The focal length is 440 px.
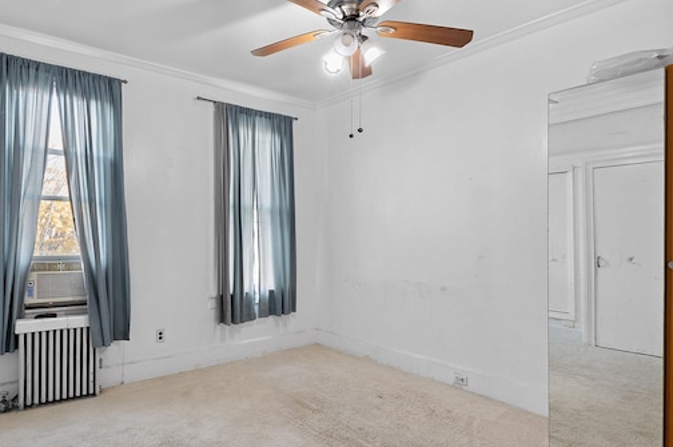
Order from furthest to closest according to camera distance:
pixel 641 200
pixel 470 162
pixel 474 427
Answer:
1. pixel 470 162
2. pixel 474 427
3. pixel 641 200

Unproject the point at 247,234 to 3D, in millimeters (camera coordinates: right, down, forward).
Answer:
(-886, 109, 4329)

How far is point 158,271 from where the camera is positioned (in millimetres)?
3808

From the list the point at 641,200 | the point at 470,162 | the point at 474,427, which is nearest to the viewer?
the point at 641,200

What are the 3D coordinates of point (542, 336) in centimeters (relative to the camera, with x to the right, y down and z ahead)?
(144, 80, 319)

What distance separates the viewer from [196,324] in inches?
158

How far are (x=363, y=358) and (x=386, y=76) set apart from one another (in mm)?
2737

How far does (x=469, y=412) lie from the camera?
10.2ft

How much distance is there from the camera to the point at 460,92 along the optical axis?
12.3 ft

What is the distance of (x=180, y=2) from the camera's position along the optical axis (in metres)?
2.81

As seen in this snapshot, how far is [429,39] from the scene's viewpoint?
271 centimetres

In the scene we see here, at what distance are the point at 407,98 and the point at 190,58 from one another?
1943 millimetres

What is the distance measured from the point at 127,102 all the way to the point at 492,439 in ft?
12.3

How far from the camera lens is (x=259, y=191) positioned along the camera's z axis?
4505 millimetres

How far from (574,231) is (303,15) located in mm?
2169

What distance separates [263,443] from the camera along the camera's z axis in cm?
257

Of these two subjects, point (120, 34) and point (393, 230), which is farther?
point (393, 230)

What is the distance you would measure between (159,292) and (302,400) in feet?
5.23

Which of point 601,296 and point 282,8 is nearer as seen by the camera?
point 601,296

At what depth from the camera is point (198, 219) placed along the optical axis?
13.4 ft

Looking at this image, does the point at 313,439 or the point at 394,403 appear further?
the point at 394,403

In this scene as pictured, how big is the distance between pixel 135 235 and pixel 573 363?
10.9ft

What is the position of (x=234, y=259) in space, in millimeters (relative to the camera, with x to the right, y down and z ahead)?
(-991, 351, 4196)
